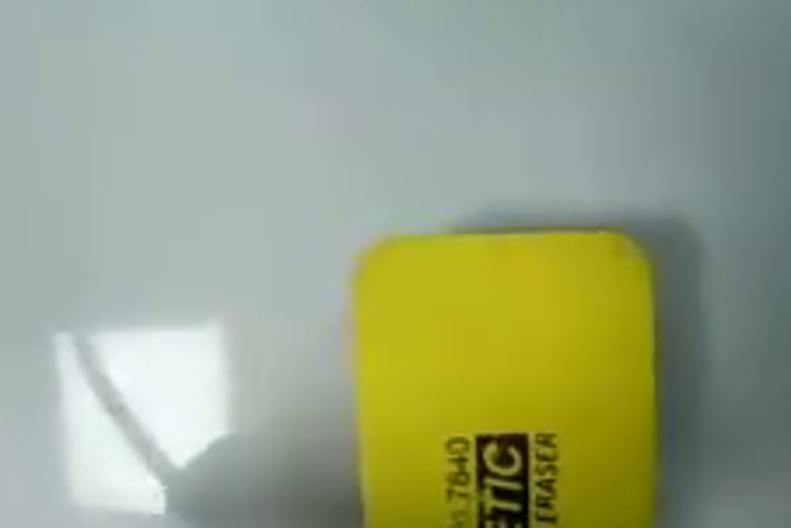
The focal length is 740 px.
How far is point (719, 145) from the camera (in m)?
0.143
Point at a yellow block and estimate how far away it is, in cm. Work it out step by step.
Pixel: (505, 347)
Edges: (369, 524), (649, 524)
Apparent size = 649 - 369 = 280 px
Physical size ≈ 4.6 cm
Depth = focal length * physical size / apparent size = 740 * 4.6 / 280 = 12.2 cm
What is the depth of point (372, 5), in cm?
14.7
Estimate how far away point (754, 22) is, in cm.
14.3
